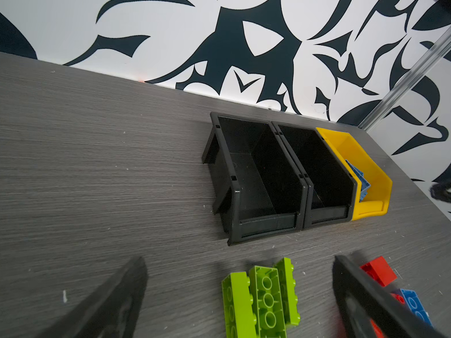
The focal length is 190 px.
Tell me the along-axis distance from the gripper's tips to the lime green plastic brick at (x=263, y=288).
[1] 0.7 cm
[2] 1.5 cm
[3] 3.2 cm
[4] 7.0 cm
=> 4
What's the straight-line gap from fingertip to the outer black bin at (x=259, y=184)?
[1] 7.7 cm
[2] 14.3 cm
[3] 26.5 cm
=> 3
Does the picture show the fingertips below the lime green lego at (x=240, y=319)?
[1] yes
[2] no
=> 2
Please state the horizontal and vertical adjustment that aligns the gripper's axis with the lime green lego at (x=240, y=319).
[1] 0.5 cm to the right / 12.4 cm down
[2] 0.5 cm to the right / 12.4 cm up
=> 1
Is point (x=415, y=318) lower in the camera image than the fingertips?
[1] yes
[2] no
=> 1
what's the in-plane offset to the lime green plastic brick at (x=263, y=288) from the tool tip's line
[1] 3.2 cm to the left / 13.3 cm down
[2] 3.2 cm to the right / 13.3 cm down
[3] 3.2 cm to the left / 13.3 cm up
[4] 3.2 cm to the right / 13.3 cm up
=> 2
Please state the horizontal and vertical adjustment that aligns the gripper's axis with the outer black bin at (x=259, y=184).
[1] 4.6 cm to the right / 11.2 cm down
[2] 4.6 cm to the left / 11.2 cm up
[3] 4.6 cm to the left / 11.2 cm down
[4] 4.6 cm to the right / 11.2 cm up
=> 1
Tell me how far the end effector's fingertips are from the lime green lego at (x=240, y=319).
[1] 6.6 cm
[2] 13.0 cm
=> 2
